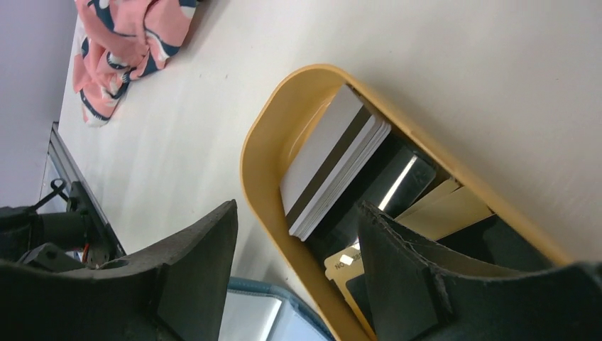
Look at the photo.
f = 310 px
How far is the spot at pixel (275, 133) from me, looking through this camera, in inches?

~8.2 inches.

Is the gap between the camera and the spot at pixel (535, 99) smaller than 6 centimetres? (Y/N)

N.

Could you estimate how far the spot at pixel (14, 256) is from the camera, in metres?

~0.393 metres.

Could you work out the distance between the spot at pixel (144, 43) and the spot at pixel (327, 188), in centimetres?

~28.7 centimetres.

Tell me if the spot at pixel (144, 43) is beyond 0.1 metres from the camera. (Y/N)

Y.

